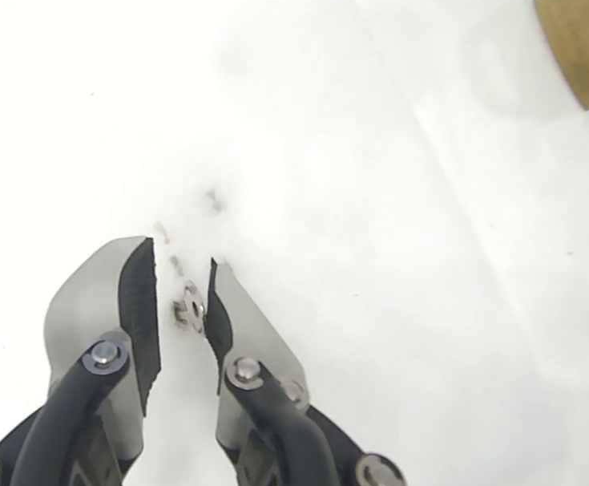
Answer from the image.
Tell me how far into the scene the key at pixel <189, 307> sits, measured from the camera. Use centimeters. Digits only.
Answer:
14.4
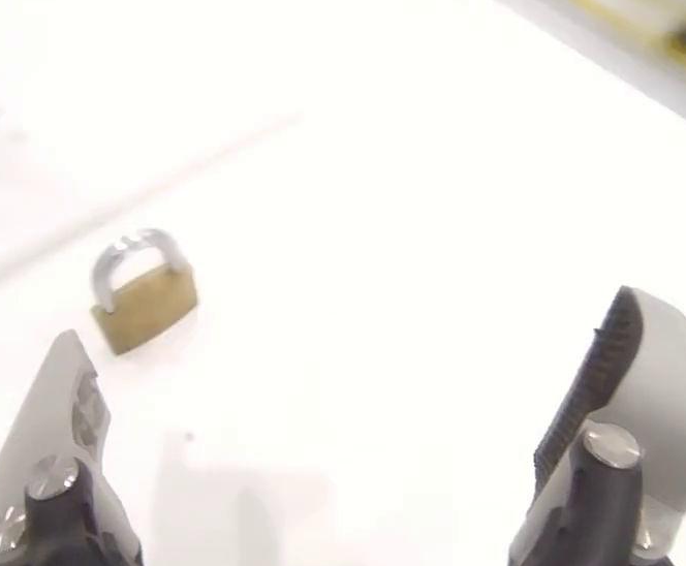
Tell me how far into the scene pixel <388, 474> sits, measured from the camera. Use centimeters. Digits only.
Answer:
21.7
